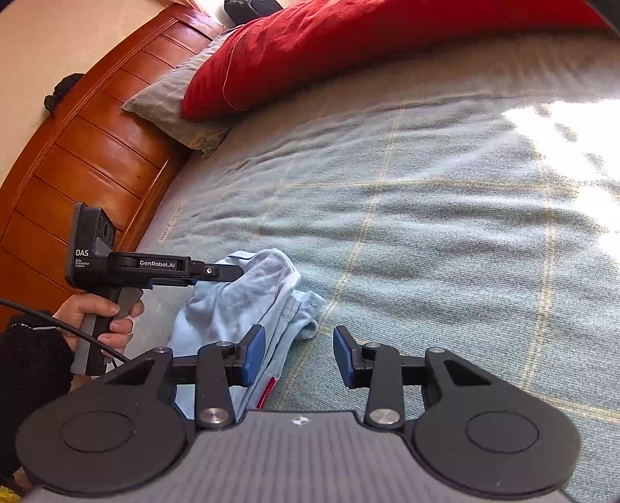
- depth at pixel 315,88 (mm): 515
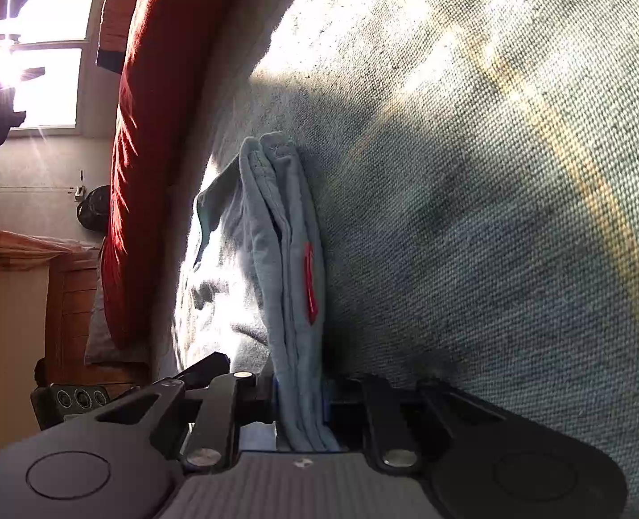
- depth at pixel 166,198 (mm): 567
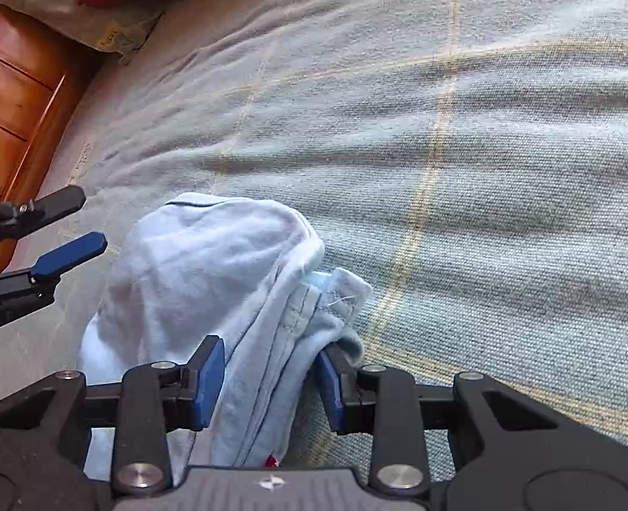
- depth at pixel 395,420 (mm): 77
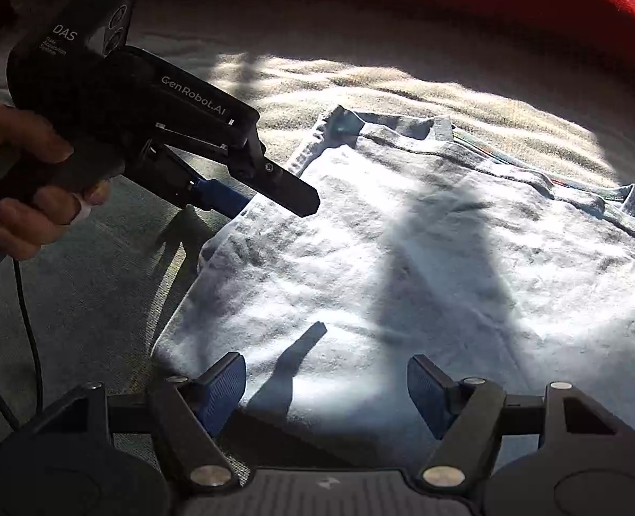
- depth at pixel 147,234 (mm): 271
